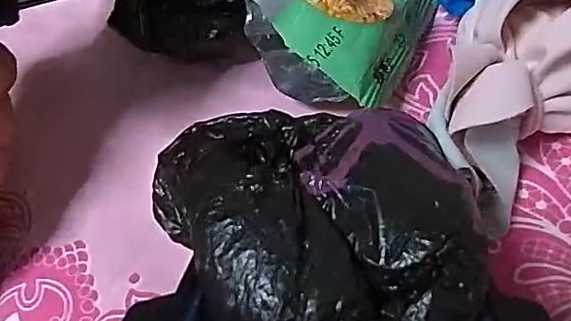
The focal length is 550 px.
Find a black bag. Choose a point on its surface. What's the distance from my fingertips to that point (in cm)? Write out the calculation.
Where the fingertips would meet: at (344, 262), depth ≈ 12.9 cm
Black bag: at (333, 239), depth ≈ 9.5 cm
Forward = object depth − fingertip depth = 9.5 − 12.9 = -3.4 cm
Right of the fingertips ≈ -0.2 cm
Down from the fingertips ≈ -1.4 cm
Total distance = √(forward² + right² + down²) = √((-3.4)² + (-0.2)² + (-1.4)²) = 3.7 cm
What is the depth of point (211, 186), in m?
0.104
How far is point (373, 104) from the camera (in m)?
0.159
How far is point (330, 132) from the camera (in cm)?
11.3
